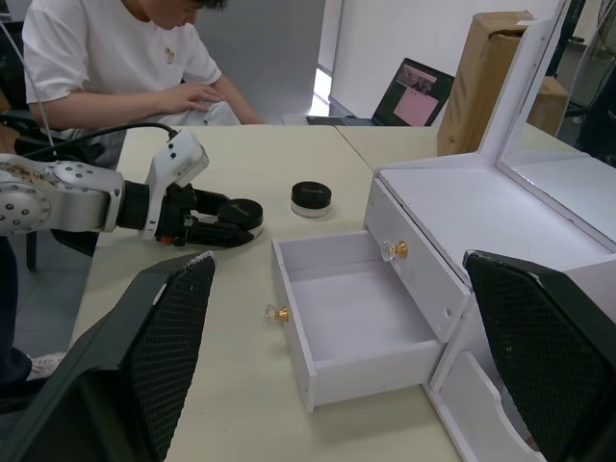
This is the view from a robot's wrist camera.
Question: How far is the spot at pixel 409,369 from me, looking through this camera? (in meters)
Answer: about 0.274 m

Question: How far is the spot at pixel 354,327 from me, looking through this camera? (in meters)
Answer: about 0.329 m

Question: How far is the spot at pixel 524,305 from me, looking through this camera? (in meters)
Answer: about 0.078 m

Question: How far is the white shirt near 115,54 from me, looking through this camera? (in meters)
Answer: about 0.840 m

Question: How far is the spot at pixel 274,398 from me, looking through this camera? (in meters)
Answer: about 0.279 m

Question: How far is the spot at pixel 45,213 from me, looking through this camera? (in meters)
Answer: about 0.311 m

